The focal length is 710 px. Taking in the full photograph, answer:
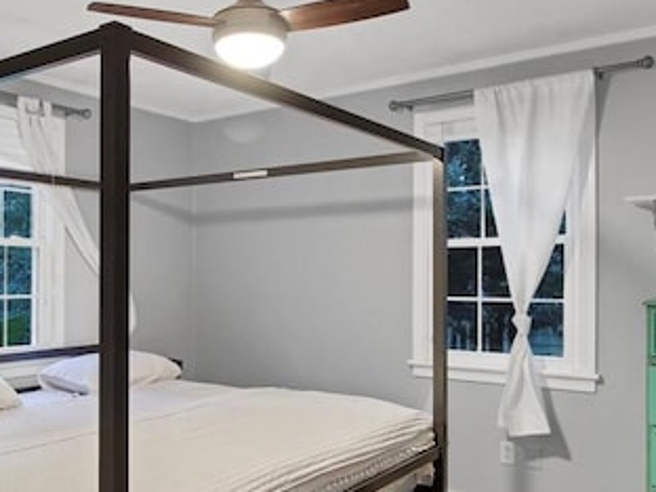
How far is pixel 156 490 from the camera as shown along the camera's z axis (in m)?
1.92

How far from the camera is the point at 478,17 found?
338cm

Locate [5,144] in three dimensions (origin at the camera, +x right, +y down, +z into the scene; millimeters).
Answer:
(-1794, -570, 3755)

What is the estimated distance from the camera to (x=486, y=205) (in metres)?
4.09

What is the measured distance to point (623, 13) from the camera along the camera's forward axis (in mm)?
3419

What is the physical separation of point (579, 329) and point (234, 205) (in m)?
2.31

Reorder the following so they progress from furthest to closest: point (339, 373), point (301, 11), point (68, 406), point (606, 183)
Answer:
point (339, 373), point (606, 183), point (68, 406), point (301, 11)

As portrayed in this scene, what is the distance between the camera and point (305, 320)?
4534 mm

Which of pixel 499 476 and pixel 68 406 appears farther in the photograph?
pixel 499 476

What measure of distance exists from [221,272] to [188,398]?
1599 mm

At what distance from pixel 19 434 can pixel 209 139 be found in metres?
3.01

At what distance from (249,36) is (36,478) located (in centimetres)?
153

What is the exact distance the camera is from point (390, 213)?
14.1 feet

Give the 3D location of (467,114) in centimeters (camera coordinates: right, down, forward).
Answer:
(75, -72, 409)

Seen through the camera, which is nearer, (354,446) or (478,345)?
(354,446)

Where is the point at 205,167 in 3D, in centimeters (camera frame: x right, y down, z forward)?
(-90, -57, 507)

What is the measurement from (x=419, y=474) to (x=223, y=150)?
2723 mm

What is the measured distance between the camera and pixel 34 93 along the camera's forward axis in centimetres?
392

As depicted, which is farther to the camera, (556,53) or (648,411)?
(556,53)

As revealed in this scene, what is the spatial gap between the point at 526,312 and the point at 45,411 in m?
2.42

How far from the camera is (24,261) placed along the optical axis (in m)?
3.92

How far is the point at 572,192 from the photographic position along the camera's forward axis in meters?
3.78

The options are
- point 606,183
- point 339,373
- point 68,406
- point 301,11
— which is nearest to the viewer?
point 301,11
